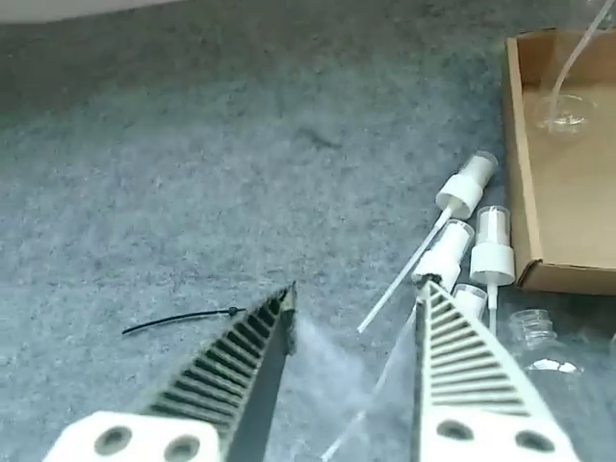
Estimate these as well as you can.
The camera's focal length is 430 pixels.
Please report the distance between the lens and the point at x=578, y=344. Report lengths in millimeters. About 224 mm.
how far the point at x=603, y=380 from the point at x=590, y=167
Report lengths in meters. It comes to 0.123 m.
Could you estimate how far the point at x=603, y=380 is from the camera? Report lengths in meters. Maybe 0.215 m.
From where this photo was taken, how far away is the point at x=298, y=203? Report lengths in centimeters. Depth: 29.6 cm.
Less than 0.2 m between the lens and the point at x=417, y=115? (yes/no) No
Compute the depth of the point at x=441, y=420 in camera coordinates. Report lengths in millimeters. The point at x=441, y=420 sits about 72 mm away.
